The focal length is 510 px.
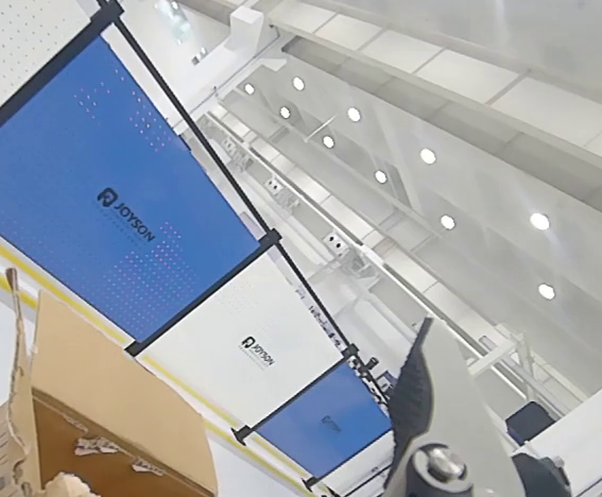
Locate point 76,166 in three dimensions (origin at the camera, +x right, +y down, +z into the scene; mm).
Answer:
(-971, -378, 2131)

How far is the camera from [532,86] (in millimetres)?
7953

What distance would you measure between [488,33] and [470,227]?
9.594 feet

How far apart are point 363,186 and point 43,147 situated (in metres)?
7.90

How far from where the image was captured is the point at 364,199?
9.54 metres

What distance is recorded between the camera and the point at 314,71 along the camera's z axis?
9.68 m

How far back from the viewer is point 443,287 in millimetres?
8940

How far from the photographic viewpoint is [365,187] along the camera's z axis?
31.499 feet

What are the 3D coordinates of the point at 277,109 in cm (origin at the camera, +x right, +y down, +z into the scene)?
(-45.9, -262.5, 1008.5)

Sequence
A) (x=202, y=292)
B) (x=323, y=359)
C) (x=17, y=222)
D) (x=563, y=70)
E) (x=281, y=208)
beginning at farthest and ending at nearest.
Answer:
(x=281, y=208) → (x=563, y=70) → (x=323, y=359) → (x=202, y=292) → (x=17, y=222)

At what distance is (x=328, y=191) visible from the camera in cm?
946.4

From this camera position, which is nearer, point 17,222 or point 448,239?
point 17,222

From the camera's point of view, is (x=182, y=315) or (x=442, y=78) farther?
(x=442, y=78)

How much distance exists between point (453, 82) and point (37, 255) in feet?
23.80

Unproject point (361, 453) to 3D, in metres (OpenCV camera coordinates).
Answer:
(0.555, 1.853, 4.660)

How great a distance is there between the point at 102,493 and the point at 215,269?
235.7 centimetres

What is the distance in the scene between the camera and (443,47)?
853.3cm

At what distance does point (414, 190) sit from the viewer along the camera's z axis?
30.840ft

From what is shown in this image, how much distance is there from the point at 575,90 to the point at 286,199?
4256 millimetres

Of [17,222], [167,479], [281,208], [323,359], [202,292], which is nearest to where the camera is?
[167,479]

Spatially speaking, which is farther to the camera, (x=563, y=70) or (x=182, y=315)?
(x=563, y=70)

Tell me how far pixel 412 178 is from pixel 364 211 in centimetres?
91.7

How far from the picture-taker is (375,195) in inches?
376.28
